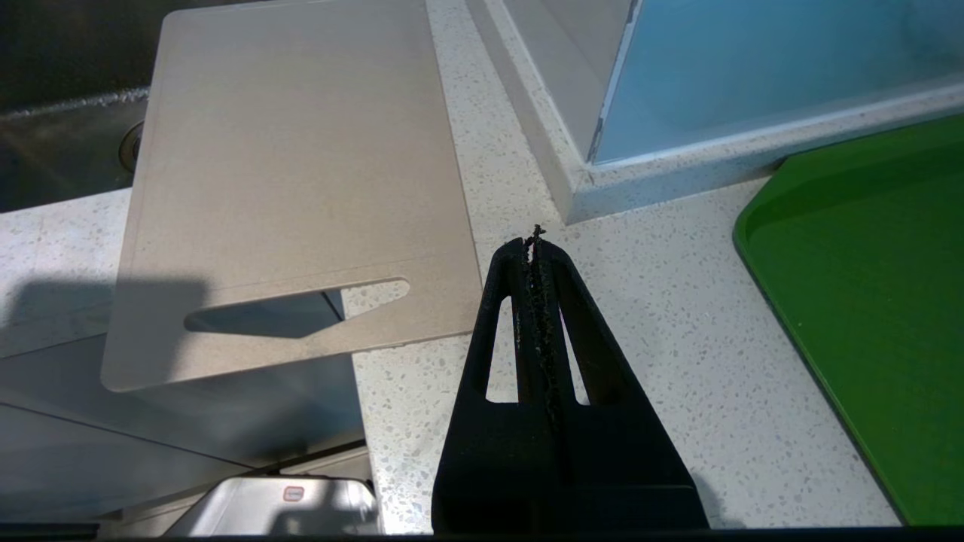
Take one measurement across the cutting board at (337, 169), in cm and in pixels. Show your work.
Physical size ≈ 24.6 cm
Edge pixels: (131, 204), (453, 150)
Apparent size = √((453 − 131)² + (204 − 150)²) = 326 px
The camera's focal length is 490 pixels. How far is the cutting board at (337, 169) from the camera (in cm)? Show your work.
Depth = focal length × physical size / apparent size = 490 × 24.6 / 326 = 37.0 cm
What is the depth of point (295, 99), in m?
0.408
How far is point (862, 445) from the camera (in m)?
0.292
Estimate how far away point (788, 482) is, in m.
0.287
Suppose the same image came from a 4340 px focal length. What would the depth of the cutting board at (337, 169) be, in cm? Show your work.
Depth = focal length × physical size / apparent size = 4340 × 24.6 / 326 = 327.5 cm
